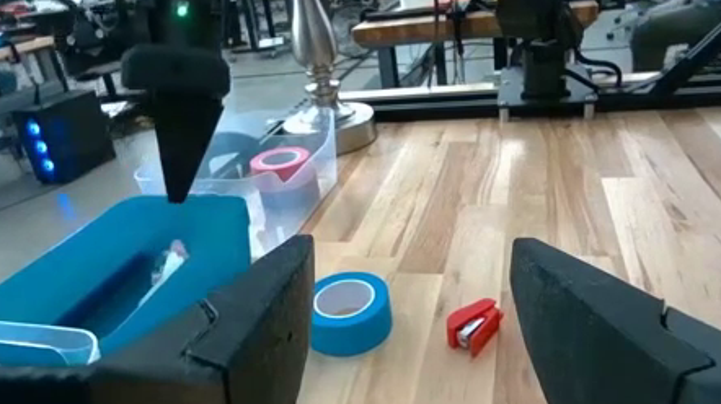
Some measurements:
Input: Placing a thin print of this photo face up on a lightbox and looking down, which side would the red stapler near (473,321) appear on: right or left?
Output: right
Input: From the camera's view, to catch the blue tape roll before it topples sideways into the red stapler, put the support on its left or right side?
Output: right
